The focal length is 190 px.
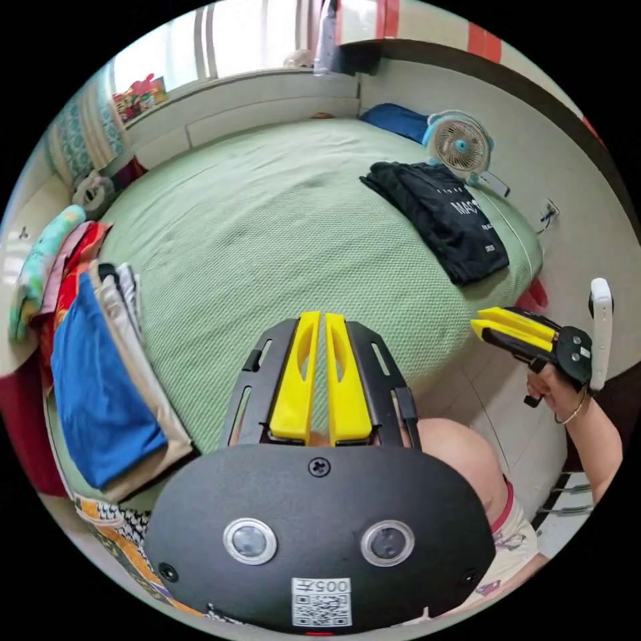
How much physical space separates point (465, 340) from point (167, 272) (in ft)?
1.773

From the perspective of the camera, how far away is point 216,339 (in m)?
0.238

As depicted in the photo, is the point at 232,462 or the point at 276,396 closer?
the point at 232,462

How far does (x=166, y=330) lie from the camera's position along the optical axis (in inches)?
9.09

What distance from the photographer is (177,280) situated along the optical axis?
263 mm

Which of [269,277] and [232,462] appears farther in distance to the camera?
[269,277]

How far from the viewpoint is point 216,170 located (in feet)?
1.449

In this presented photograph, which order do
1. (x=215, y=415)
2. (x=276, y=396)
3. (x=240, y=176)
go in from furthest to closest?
(x=240, y=176) > (x=215, y=415) > (x=276, y=396)

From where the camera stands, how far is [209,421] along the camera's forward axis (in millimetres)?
201

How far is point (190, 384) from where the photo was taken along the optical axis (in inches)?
8.43

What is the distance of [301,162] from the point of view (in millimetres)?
422

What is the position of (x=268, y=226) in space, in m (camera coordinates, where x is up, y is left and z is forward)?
(0.185, 0.106, 0.313)

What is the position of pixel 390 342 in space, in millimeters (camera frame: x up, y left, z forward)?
(-24, -90, 243)

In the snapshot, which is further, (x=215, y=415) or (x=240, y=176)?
(x=240, y=176)

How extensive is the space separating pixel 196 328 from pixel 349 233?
29.7cm

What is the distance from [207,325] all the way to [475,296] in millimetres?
448

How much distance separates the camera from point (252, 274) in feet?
0.900

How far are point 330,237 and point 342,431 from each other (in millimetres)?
310

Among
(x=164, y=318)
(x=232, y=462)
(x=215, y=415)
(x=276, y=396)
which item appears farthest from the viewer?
(x=164, y=318)

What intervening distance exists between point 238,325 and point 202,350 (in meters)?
0.065

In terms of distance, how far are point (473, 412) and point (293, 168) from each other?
1128mm

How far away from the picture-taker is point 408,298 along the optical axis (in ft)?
0.868

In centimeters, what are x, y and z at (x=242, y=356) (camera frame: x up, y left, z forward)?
(-4.3, 11.0, 23.2)
